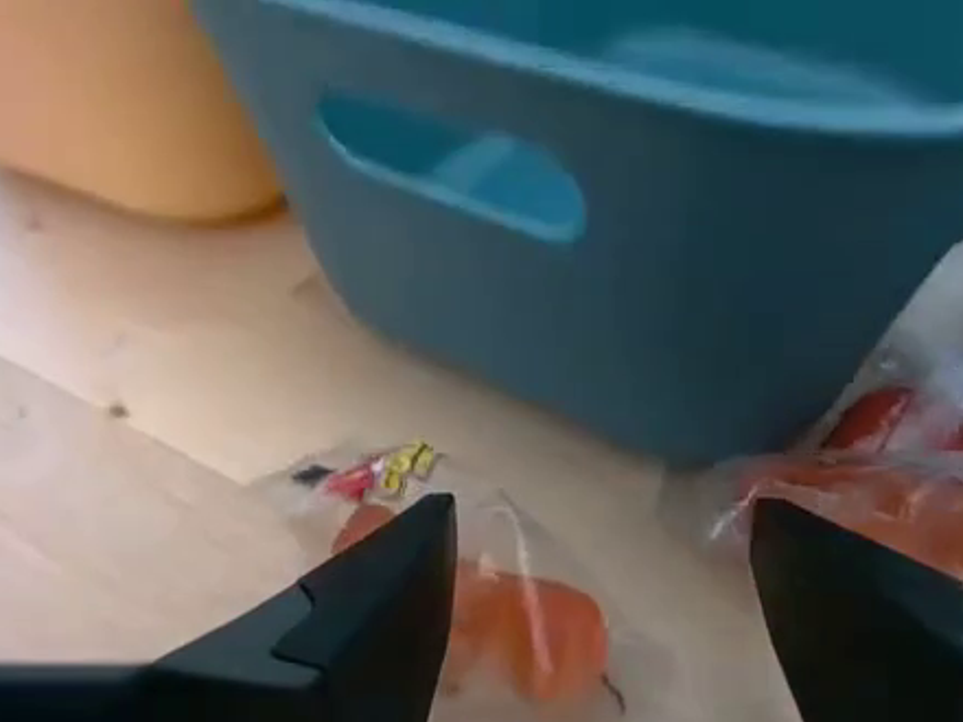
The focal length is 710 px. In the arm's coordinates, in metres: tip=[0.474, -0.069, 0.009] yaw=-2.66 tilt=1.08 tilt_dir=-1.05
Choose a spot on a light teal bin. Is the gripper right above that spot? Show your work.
Light teal bin: pixel (637, 195)
Spot straight below the gripper: (606, 577)
Error right in the picture ≈ 0.005 m
Error up in the picture ≈ 0.018 m
Picture right, in the arm's axes = (cos(yaw), sin(yaw)) = (cos(-2.66), sin(-2.66)) = (-0.886, -0.463)
Picture up, in the arm's axes = (-sin(yaw), cos(yaw)) = (0.463, -0.886)
Move = error right · picture right + error up · picture up = 0.005 · (-0.886, -0.463) + 0.018 · (0.463, -0.886) = (0.004, -0.018) m
Target = tip + move = (0.474, -0.069) + (0.004, -0.018) = (0.478, -0.087) m
Distance to move = √(0.004² + (-0.018)²) = 0.018 m
Lined up (within 0.02 m)? 0.018 < 0.02, so yes
